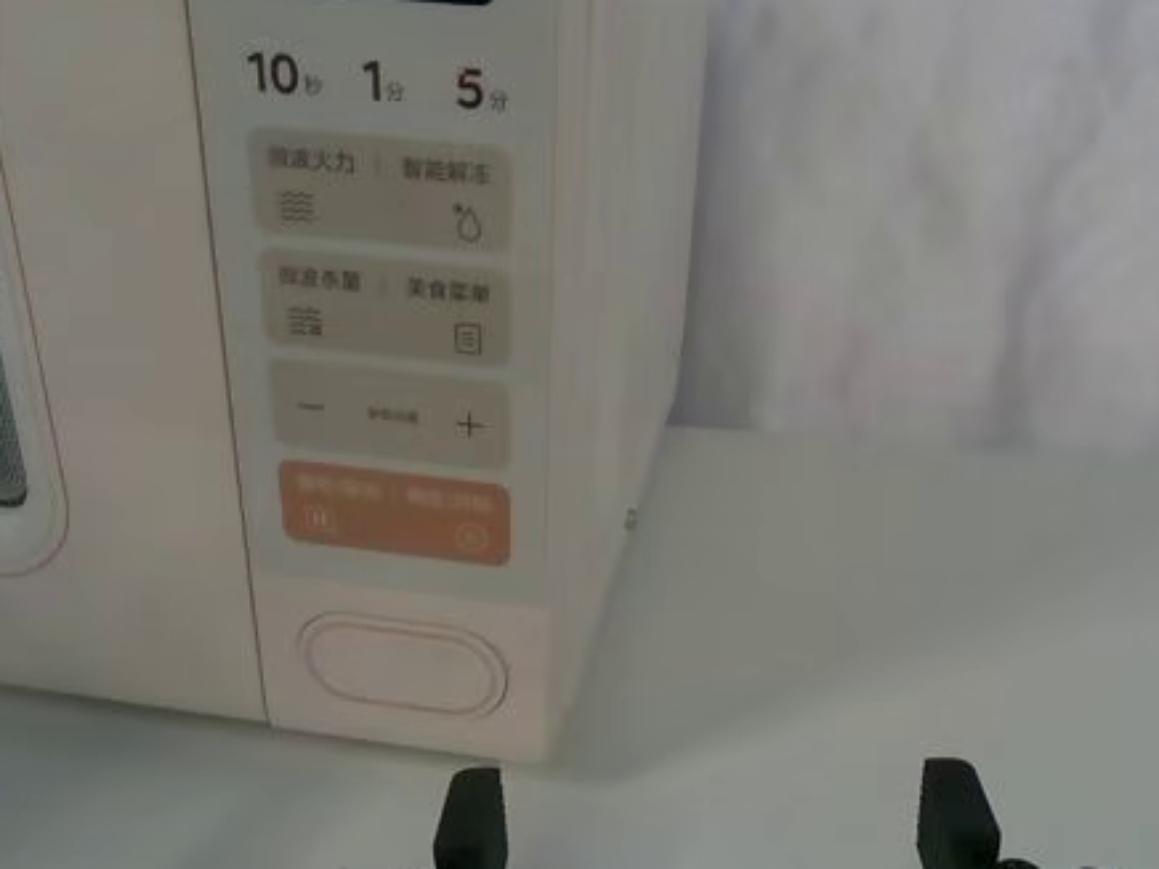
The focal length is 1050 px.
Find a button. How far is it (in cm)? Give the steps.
Pixel: (405, 671)
Edges: (301, 651), (506, 679)
Apparent size = √((506 − 301)² + (679 − 651)²) = 207 px
Actual size ≈ 5.6 cm
Distance = focal length × actual size ÷ apparent size = 1050 × 5.6 ÷ 207 = 28.4 cm
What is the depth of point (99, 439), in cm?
26.2
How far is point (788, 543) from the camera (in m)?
0.44
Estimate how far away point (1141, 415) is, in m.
0.59
